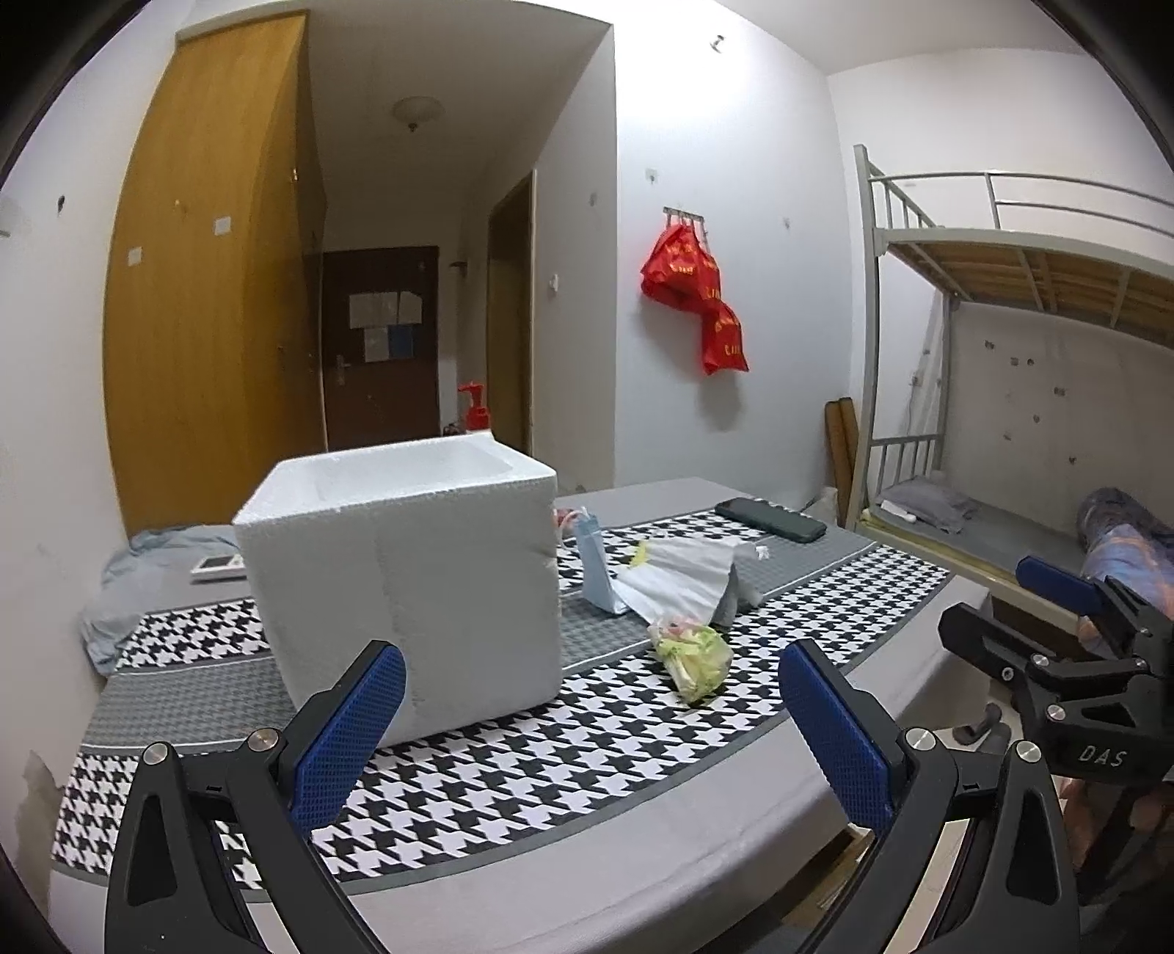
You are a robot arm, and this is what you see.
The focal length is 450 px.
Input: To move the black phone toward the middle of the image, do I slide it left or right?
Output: left
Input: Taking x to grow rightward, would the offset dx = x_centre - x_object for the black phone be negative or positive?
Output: negative
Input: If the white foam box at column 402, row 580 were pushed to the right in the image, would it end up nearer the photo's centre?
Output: yes
